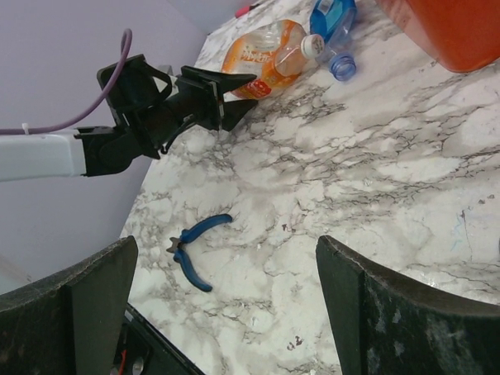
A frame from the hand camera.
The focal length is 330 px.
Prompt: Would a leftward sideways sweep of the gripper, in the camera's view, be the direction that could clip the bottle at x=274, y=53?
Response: no

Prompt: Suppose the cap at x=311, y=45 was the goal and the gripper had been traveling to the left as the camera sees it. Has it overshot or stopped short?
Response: overshot

